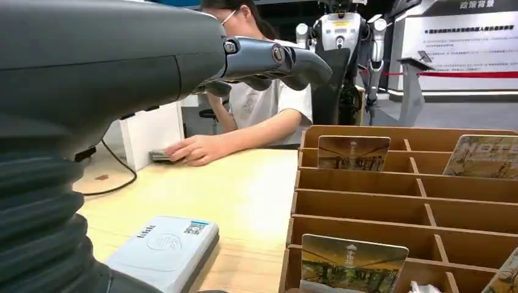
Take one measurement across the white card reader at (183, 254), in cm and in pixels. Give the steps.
True size ≈ 8.2 cm
Endpoints: (136, 233), (210, 267)
Apparent size = √((210 − 136)² + (267 − 233)²) = 81 px
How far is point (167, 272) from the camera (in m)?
0.217
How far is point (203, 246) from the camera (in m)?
0.251
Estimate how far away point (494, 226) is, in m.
0.176
